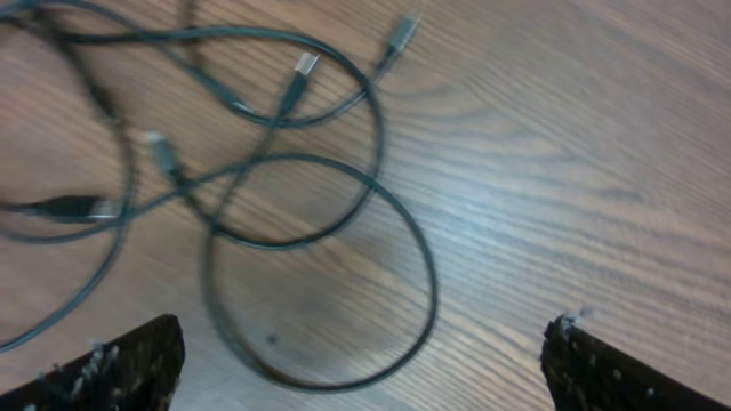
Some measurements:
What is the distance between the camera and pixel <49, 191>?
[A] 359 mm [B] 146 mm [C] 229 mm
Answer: C
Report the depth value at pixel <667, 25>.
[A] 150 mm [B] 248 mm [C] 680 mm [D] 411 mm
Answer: B
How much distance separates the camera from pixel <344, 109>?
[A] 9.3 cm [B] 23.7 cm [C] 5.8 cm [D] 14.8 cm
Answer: B
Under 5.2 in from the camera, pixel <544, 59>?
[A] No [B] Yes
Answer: A
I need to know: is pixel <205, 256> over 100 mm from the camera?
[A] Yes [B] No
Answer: A
